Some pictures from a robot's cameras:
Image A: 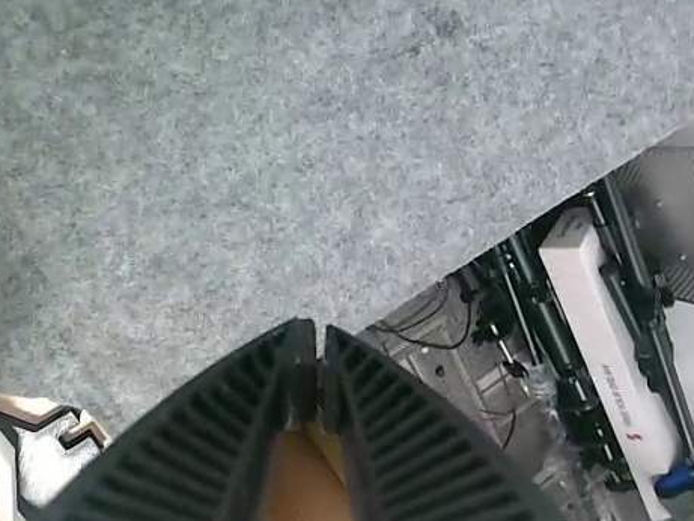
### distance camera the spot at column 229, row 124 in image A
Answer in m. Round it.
0.27

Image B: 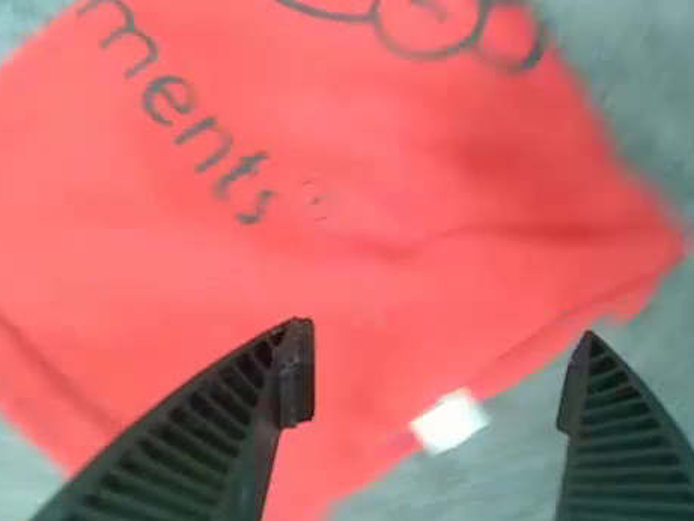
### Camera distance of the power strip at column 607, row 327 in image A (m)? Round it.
1.10

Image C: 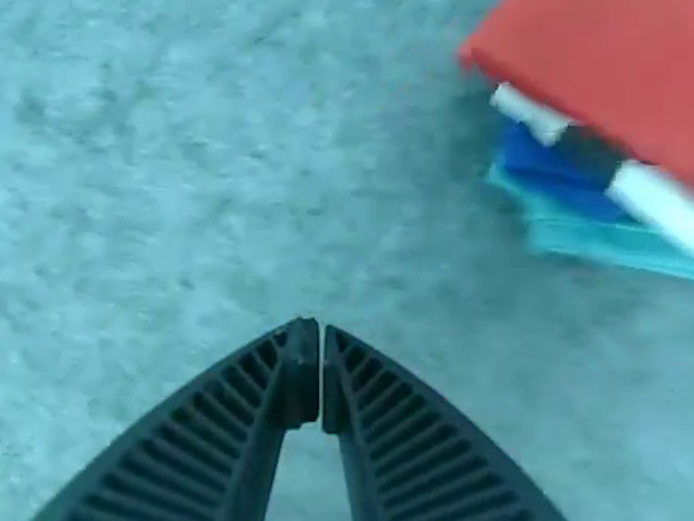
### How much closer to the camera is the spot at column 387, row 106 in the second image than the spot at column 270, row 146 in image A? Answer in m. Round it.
0.09

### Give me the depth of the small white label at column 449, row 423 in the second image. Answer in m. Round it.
0.22

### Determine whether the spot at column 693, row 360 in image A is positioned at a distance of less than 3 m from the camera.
Yes

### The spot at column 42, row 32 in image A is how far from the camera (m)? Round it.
0.24

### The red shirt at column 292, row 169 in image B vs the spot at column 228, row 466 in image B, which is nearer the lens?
spot at column 228, row 466 in image B

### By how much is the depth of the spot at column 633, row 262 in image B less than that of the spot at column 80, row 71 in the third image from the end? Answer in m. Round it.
0.04

